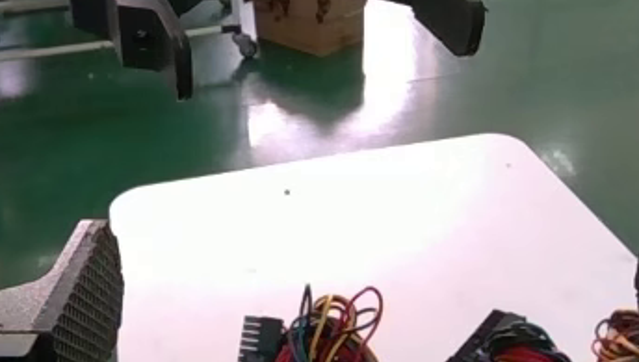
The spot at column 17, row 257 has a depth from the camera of 174.3 cm.
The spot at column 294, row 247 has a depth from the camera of 94.2 cm.
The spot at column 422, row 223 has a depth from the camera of 97.6 cm.
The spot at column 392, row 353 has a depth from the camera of 79.3 cm.
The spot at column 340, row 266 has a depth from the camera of 91.0 cm.
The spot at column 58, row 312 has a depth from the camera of 11.7 cm.
